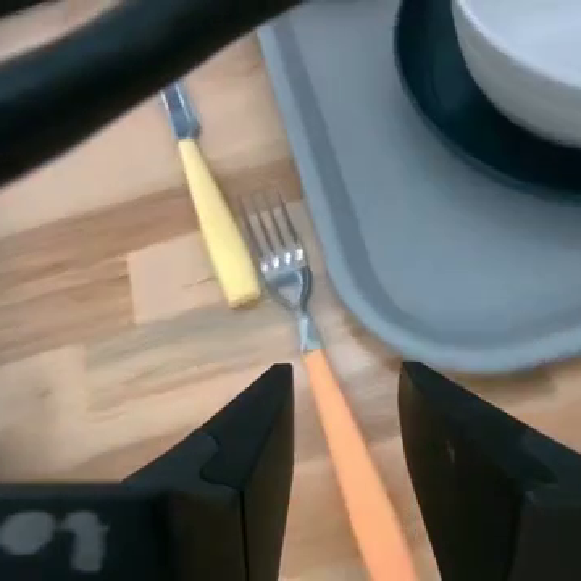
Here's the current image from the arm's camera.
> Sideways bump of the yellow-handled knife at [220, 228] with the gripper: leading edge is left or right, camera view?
Left.
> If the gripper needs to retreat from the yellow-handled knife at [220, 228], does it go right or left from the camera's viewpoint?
Right.
